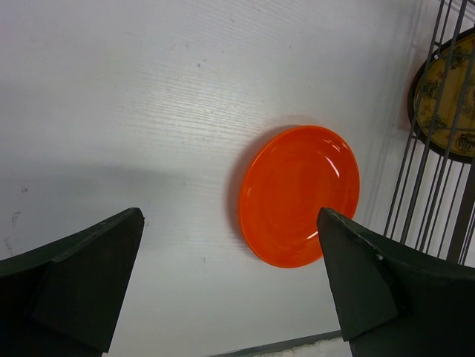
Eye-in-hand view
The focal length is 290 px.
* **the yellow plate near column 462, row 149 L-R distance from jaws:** 25.3 cm to the right
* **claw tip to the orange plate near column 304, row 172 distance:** 17.4 cm
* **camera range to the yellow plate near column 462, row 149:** 31.7 cm
